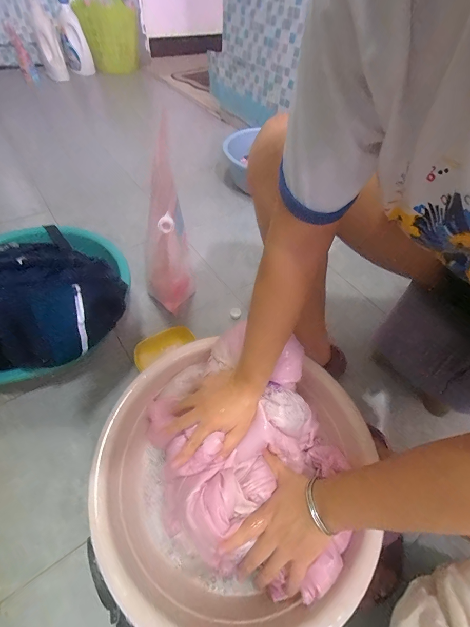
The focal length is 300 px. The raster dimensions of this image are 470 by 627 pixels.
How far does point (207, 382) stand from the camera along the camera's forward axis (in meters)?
0.455

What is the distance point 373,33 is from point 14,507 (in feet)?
2.380

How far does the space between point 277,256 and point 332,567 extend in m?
0.377

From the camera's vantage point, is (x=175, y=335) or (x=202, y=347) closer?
(x=202, y=347)

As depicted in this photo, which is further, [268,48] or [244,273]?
[268,48]

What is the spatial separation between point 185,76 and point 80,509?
237.2cm

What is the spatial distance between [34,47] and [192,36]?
1.090 meters

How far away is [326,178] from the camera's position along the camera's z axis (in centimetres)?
27.1

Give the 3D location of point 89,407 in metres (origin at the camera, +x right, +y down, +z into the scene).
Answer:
(-0.289, 0.186, 0.588)

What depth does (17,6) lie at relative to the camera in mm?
1519

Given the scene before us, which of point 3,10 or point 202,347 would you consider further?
point 3,10

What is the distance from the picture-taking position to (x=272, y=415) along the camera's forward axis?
42.4 cm

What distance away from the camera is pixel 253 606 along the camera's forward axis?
382 millimetres

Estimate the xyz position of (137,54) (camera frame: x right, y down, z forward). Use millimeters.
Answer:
(-589, -1567, 1789)

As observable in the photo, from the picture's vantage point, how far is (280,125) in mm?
442

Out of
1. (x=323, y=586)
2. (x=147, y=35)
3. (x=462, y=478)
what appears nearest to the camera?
(x=462, y=478)

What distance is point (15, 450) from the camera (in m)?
0.526

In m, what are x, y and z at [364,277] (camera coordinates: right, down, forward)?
(0.361, -0.101, 0.825)

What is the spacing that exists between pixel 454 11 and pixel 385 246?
12.16 inches

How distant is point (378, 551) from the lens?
14.23 inches

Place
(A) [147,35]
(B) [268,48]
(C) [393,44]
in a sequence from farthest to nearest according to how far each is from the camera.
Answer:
(A) [147,35], (B) [268,48], (C) [393,44]

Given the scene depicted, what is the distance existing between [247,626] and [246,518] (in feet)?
0.329

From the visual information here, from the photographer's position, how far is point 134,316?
749 mm
